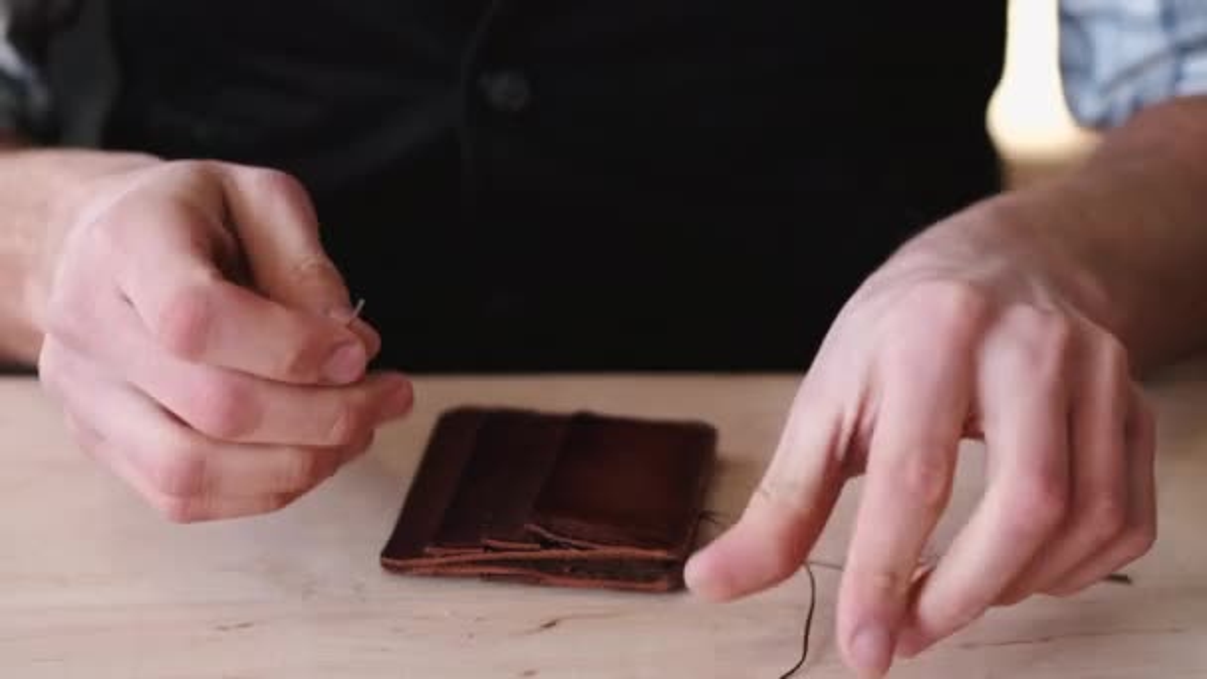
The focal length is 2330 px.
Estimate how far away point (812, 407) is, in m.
0.661
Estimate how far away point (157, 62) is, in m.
0.969
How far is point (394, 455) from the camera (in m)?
0.794
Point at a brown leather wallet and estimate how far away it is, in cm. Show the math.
Pixel: (556, 499)
Endpoints: (402, 511), (703, 491)
Size in pixels = √((703 − 402)² + (511 − 491)²) = 302 px
True size ≈ 9.6 cm
Depth = focal length × true size ÷ size in pixels = 2330 × 9.6 ÷ 302 = 74.1 cm
